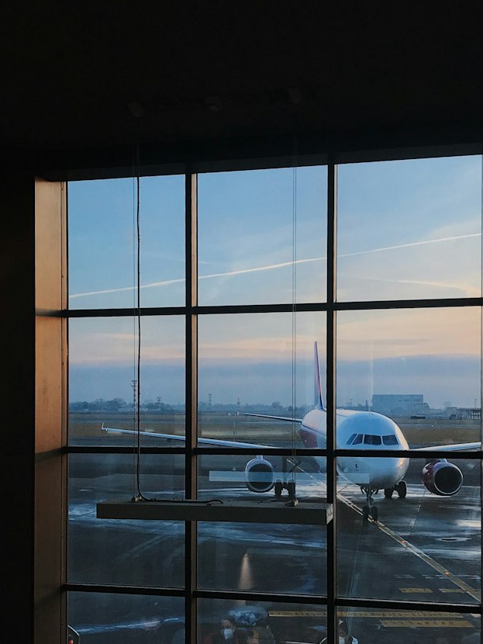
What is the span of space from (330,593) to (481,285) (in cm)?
225

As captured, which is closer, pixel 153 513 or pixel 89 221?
pixel 153 513

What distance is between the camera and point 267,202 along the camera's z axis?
547 cm

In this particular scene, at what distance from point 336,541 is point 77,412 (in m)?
2.13

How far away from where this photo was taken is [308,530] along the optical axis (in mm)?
5120

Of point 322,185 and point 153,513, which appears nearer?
point 153,513

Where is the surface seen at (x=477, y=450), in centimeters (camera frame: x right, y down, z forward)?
(151, 82, 481)

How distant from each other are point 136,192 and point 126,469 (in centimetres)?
201

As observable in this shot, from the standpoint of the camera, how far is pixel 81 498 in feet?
17.9

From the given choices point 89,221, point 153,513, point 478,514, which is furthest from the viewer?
point 89,221

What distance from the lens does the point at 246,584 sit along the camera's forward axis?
5.11m

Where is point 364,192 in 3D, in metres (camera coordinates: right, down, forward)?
(0.84, -0.87, 5.25)

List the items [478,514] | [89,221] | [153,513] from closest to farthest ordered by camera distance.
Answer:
1. [153,513]
2. [478,514]
3. [89,221]

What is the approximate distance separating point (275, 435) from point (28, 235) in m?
2.23

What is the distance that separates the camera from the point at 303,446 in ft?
16.7

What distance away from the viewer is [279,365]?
17.4ft

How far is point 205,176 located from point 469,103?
73.1 inches

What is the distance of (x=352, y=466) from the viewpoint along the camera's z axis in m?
4.89

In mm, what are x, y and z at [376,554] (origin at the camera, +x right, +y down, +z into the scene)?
(902, 1549, 4948)

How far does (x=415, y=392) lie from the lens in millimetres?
5076

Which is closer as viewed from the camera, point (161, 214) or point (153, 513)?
point (153, 513)

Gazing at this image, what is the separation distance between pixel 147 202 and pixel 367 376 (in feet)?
6.70

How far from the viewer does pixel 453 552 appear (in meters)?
4.82
